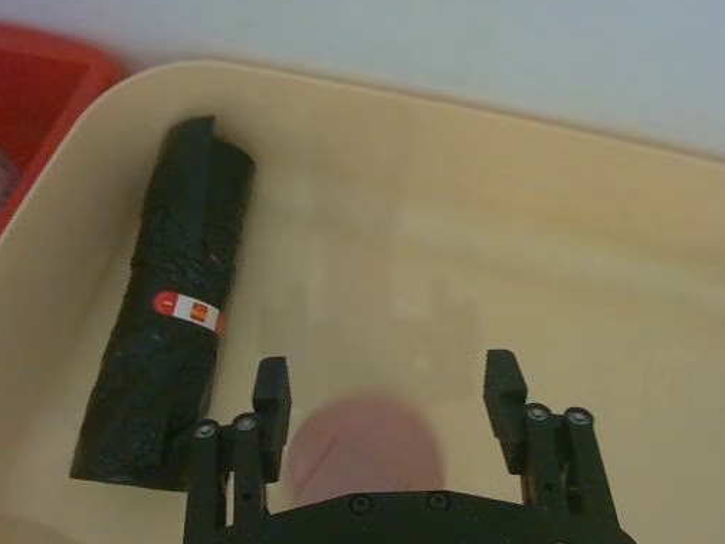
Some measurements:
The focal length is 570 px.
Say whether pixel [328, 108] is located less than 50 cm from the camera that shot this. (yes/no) Yes.
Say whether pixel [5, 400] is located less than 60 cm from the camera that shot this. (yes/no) Yes.
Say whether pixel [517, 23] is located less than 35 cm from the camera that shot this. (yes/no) Yes.
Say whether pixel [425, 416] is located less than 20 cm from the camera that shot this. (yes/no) No.
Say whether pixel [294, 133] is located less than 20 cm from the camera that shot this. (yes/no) No.
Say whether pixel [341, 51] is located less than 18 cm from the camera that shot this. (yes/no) No.
